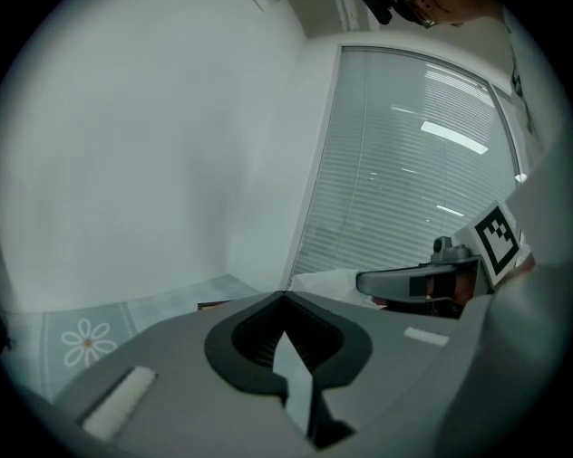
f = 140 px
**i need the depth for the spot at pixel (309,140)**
52.8 cm

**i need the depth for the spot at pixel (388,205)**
43.6 cm

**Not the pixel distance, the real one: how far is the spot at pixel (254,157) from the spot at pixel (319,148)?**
30.0 cm

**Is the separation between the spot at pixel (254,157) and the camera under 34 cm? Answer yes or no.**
no

